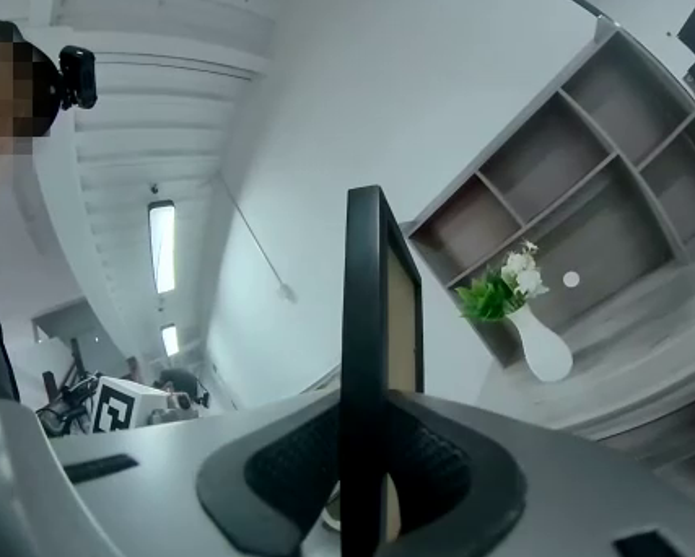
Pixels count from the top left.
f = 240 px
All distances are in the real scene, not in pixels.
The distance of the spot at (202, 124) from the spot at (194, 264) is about 1768 mm.
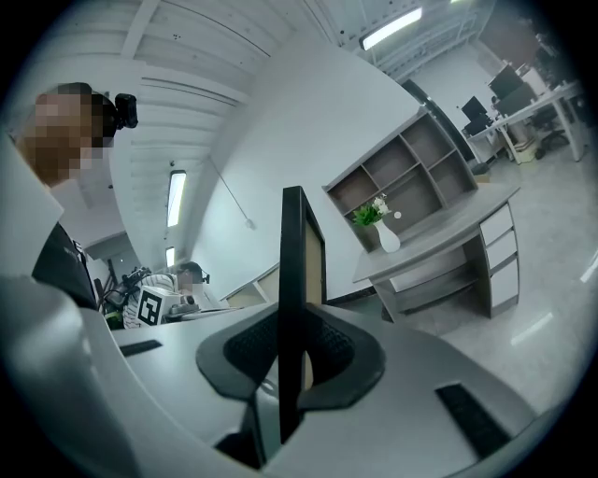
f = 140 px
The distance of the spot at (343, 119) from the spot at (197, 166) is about 2090 mm.
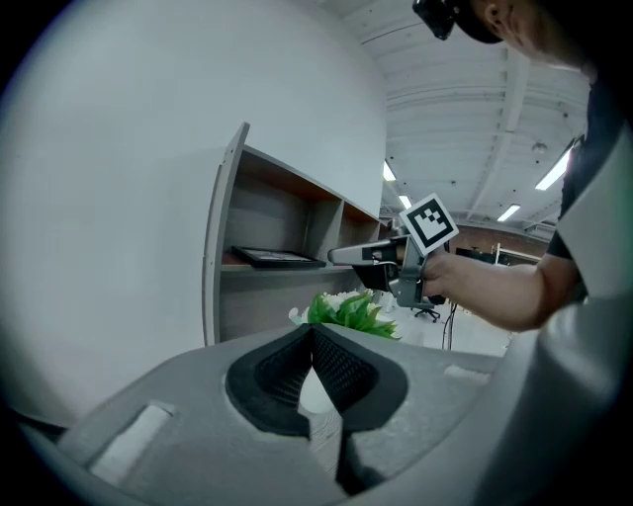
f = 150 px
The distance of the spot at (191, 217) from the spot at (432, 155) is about 3297 mm.
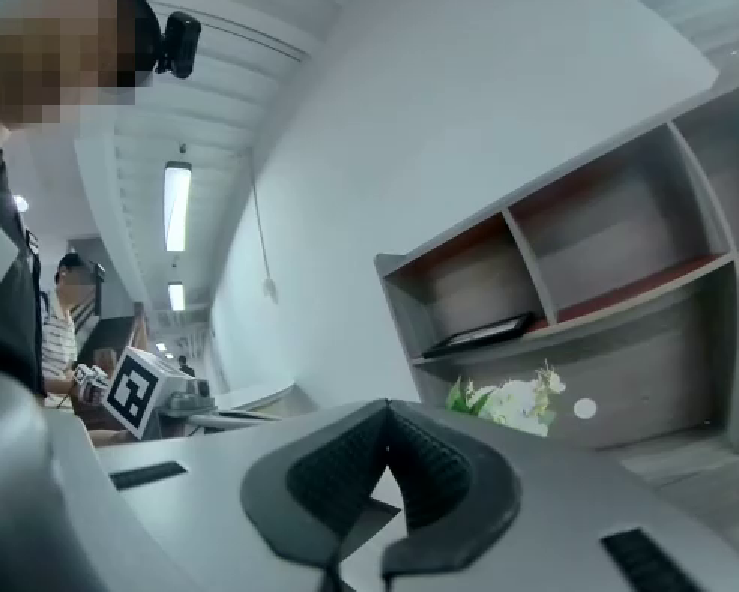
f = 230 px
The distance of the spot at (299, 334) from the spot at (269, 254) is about 569 mm.
